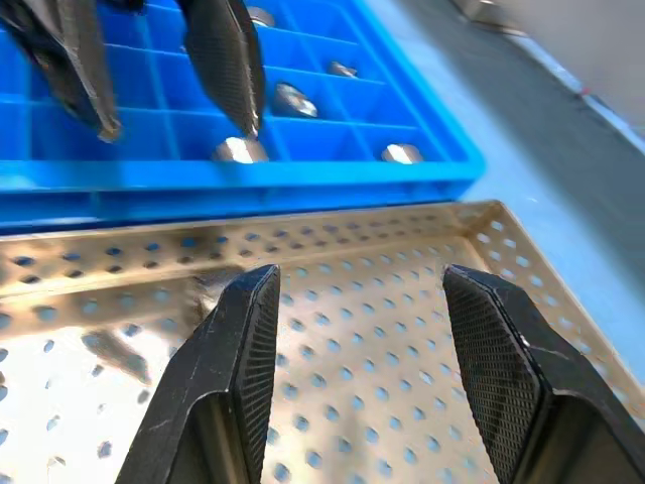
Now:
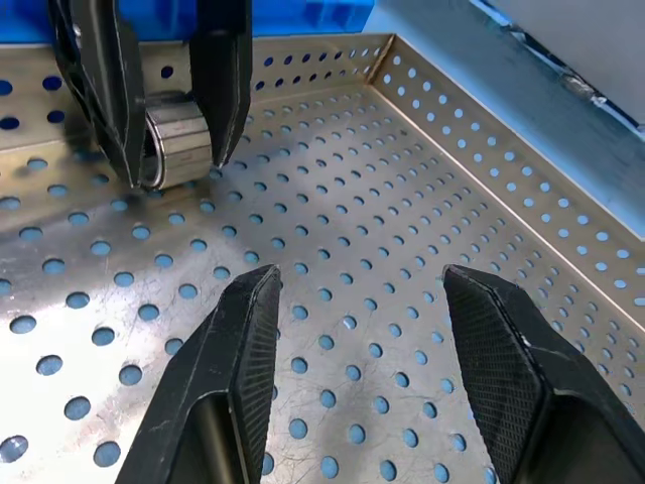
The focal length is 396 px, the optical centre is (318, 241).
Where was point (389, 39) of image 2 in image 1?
[490, 204]
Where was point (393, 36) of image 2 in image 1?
[495, 202]
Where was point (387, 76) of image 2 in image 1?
[484, 235]
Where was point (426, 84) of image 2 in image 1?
[523, 258]
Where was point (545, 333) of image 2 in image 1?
on the gripper
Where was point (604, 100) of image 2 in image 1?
out of view
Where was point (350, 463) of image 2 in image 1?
out of view
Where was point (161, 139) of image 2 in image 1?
hidden
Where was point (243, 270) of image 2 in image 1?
hidden
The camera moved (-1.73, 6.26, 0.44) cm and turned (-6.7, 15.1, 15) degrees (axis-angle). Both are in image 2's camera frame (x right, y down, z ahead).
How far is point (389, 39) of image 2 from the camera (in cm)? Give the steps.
Same point in image 1: (490, 204)
Lens distortion: small
With the camera's turn undone = (490, 204) rotated by (6.7, -15.1, -15) degrees = (360, 133)
Disparity in y = 133 − 39 = 94 px
Pixels from centre = 133 − 241 = -108 px
Depth = (focal length × move down − pixels from centre × move ahead) ÷ disparity = (396 × 6.26 − (-108) × 0.44) ÷ 94 = (2478.96 − (-47.52)) ÷ 94 = 2526.48 ÷ 94 = 26.9 cm
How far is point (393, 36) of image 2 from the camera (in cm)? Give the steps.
Same point in image 1: (495, 202)
Lens distortion: small
With the camera's turn undone = (495, 202) rotated by (6.7, -15.1, -15) degrees = (363, 130)
Disparity in y = 130 − 36 = 94 px
Pixels from centre = 130 − 241 = -111 px
Depth = (focal length × move down − pixels from centre × move ahead) ÷ disparity = (396 × 6.26 − (-111) × 0.44) ÷ 94 = (2478.96 − (-48.84)) ÷ 94 = 2527.8 ÷ 94 = 26.9 cm
